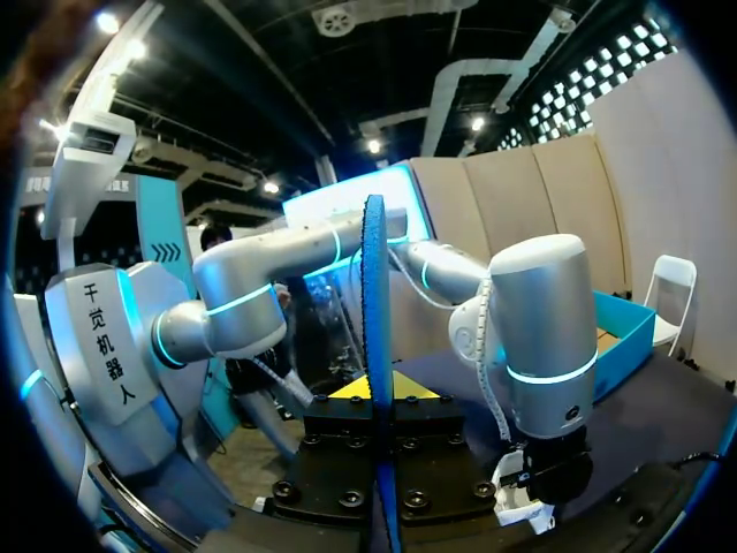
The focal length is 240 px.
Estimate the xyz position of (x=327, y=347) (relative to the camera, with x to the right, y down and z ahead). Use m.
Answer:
(-0.573, 0.640, 2.326)

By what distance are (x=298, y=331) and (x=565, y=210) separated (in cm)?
305.6

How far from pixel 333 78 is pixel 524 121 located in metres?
4.221

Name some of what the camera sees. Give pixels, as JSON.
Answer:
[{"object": "insole", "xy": [375, 346]}]

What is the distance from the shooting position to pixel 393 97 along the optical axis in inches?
147.61

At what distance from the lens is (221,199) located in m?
4.437

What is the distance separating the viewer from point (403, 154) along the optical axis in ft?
17.201

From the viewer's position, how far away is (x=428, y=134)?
4733 millimetres

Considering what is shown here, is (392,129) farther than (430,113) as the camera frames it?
Yes

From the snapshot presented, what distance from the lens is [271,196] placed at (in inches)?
204.59

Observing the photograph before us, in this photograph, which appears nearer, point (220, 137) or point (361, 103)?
point (220, 137)

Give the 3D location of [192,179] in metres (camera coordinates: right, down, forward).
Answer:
(-3.805, -2.066, 3.348)

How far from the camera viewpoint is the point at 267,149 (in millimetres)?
3973

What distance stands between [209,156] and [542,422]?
5121 mm

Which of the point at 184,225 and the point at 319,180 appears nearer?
the point at 184,225

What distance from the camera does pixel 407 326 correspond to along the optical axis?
7.039ft

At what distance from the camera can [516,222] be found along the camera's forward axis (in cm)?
211.4

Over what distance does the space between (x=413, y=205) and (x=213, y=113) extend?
138.97 inches
